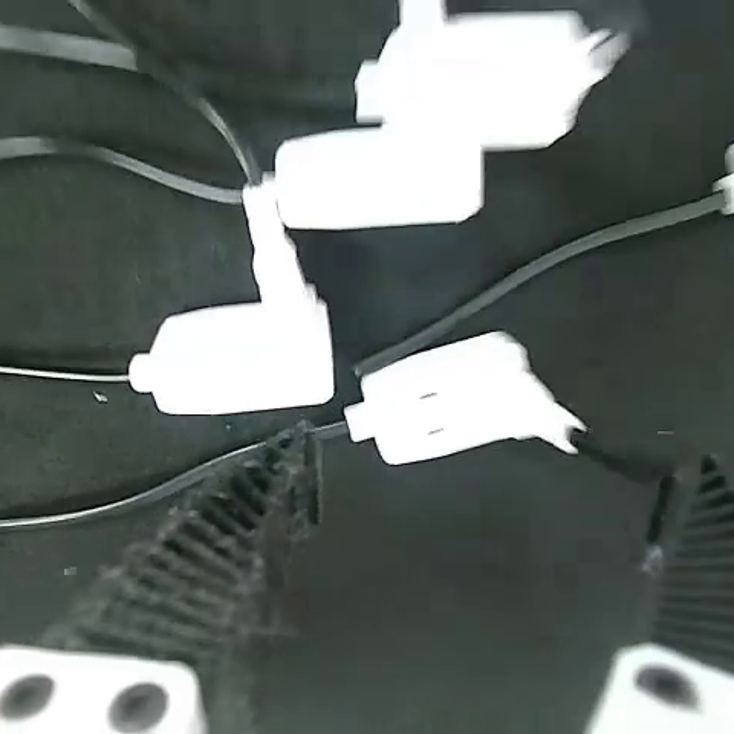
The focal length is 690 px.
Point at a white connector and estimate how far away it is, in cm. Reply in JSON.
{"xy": [451, 398], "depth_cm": 21.0}
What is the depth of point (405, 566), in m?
0.246
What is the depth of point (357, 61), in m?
0.189
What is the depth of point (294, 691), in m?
0.258
